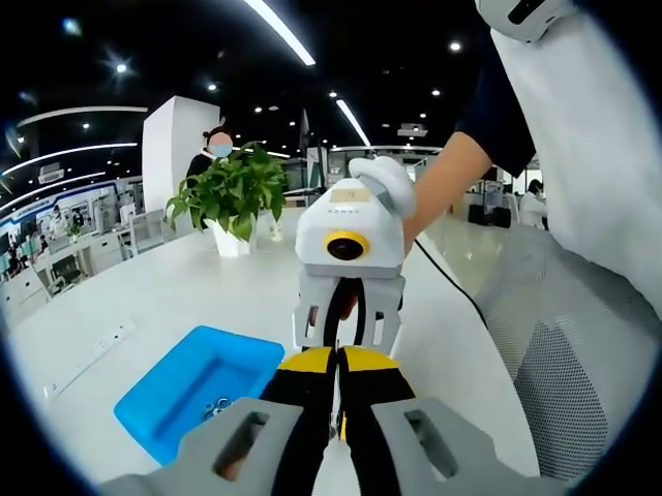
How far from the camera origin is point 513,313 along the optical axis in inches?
9.07

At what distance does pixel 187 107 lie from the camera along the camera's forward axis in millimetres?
2223

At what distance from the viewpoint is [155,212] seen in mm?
1781

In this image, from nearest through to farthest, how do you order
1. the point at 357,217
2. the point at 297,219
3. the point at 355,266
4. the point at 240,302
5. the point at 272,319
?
the point at 357,217, the point at 355,266, the point at 272,319, the point at 240,302, the point at 297,219

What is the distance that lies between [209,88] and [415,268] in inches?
152.67

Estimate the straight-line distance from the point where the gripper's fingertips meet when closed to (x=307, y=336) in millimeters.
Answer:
48

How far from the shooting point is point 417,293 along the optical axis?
0.379m

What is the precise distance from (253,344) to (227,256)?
19.90 inches

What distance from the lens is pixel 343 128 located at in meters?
4.965

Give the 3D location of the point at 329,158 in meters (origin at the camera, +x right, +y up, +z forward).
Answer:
(-0.151, 2.380, 5.445)

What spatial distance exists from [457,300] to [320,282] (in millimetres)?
294

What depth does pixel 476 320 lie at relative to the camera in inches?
10.89

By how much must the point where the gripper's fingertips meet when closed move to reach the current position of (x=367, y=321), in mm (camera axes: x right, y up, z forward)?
(20, 6, 35)

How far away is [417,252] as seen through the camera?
0.600m

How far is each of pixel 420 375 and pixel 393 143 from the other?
599.4 cm

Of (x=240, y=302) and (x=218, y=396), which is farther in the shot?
(x=240, y=302)

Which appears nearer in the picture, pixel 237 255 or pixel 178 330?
pixel 178 330

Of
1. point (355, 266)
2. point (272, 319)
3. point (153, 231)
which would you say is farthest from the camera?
point (153, 231)

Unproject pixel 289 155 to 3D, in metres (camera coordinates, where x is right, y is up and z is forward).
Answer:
(-1.209, 2.444, 5.291)

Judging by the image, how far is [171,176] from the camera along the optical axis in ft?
7.448

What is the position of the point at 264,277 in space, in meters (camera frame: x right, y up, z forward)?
(-0.162, -0.066, 0.478)

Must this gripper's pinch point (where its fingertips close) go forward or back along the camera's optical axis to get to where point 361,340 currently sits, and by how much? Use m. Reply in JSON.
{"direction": "forward", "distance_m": 0.028}

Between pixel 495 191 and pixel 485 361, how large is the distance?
577.2 cm

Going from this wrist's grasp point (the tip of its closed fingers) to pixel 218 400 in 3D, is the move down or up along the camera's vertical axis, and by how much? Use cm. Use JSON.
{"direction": "down", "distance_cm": 10.1}

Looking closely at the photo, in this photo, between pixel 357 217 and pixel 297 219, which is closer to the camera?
pixel 357 217

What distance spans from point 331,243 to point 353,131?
5884mm

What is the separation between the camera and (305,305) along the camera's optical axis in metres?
0.165
